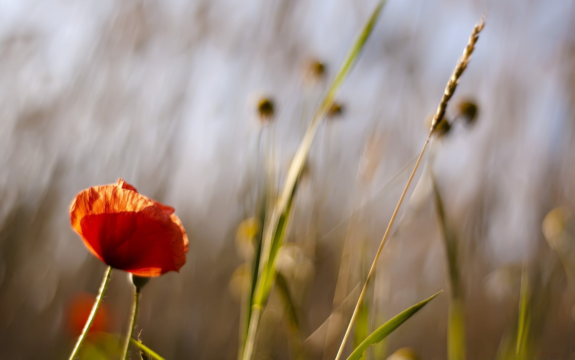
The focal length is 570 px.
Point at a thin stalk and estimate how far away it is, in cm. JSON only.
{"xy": [523, 315], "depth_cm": 35.6}
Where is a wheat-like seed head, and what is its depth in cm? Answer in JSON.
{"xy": [457, 73], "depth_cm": 26.3}
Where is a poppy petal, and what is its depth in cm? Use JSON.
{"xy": [130, 230], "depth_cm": 27.1}
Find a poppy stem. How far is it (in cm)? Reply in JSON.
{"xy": [131, 322], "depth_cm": 26.5}
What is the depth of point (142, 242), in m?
0.269
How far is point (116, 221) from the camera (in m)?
0.272
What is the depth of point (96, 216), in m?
0.270
